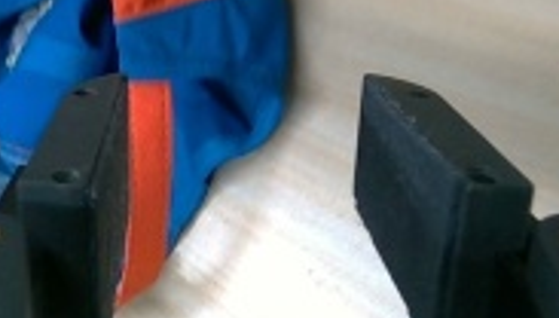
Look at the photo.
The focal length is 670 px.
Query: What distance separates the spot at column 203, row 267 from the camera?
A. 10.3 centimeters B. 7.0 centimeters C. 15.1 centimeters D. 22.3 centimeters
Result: D. 22.3 centimeters
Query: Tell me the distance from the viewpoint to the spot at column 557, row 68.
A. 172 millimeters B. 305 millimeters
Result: A. 172 millimeters
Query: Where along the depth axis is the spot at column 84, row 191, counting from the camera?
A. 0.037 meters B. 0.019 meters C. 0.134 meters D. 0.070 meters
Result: D. 0.070 meters
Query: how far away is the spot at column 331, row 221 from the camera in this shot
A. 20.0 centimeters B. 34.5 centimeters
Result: A. 20.0 centimeters
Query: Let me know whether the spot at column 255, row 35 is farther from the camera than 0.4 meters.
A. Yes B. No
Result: B. No
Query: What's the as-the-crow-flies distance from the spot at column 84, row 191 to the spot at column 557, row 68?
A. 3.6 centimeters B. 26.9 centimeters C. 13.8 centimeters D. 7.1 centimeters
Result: C. 13.8 centimeters
